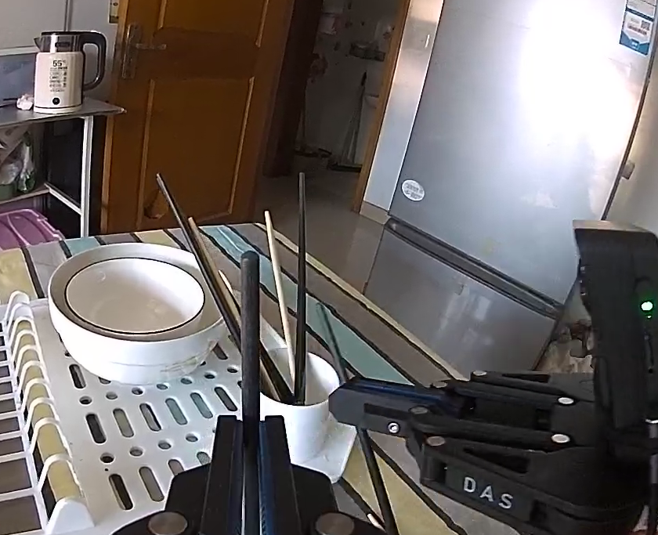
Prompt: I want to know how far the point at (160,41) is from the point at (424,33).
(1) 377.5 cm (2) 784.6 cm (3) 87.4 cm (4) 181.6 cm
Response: 4

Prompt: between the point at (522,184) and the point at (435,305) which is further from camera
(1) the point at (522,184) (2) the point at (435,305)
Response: 2

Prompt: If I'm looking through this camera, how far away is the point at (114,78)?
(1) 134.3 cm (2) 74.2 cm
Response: 1

